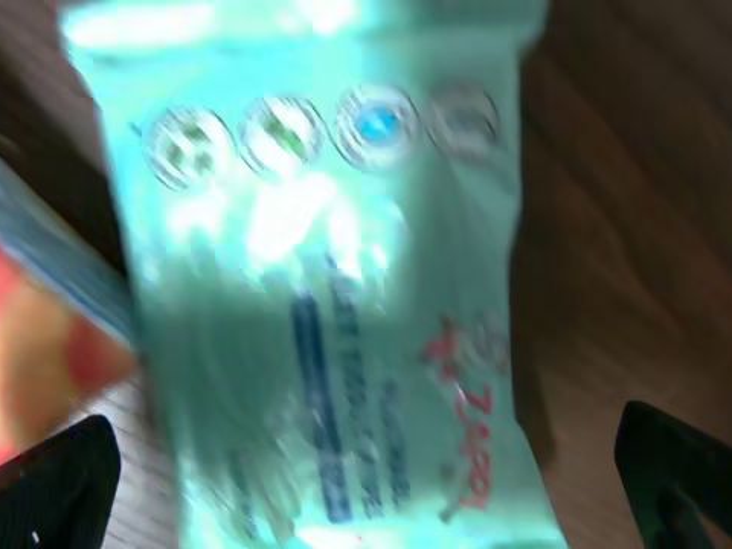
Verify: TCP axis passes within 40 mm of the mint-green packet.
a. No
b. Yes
a
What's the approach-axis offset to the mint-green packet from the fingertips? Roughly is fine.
13 mm.
